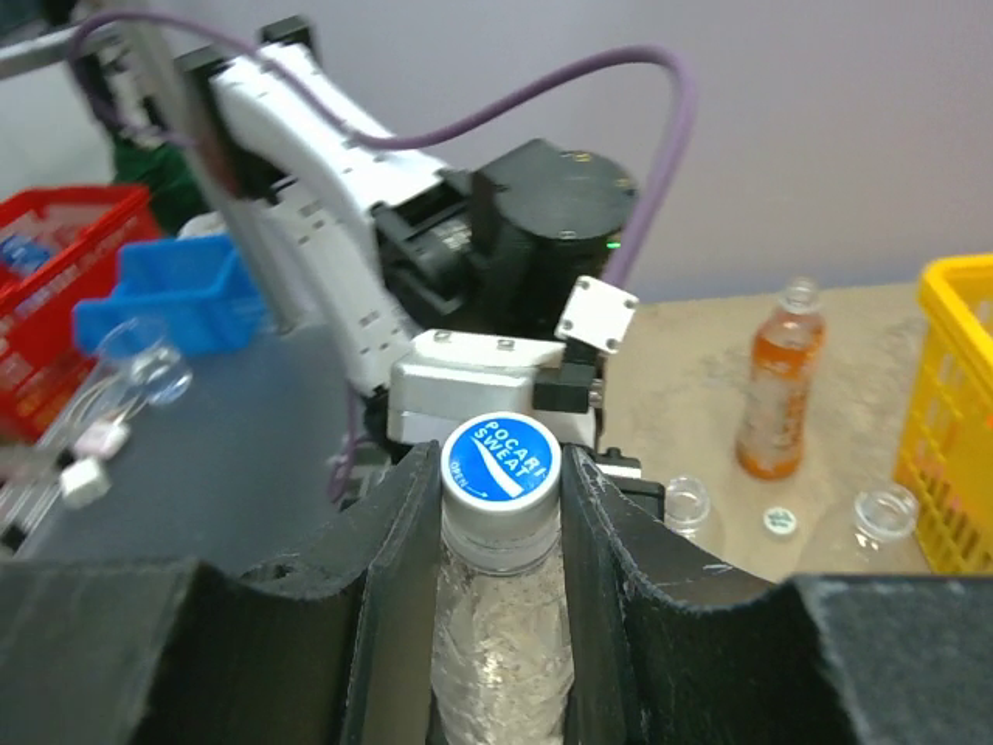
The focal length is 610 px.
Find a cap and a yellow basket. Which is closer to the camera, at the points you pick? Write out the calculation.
Cap: pixel (501, 458), depth ≈ 13.7 cm
Yellow basket: pixel (947, 446), depth ≈ 45.7 cm
Depths: 13.7 < 45.7
Closer to the camera: cap
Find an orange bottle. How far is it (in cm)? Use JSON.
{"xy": [787, 342], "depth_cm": 49.8}
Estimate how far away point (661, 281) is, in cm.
84.0
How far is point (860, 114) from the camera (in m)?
0.671
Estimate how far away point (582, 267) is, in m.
0.230
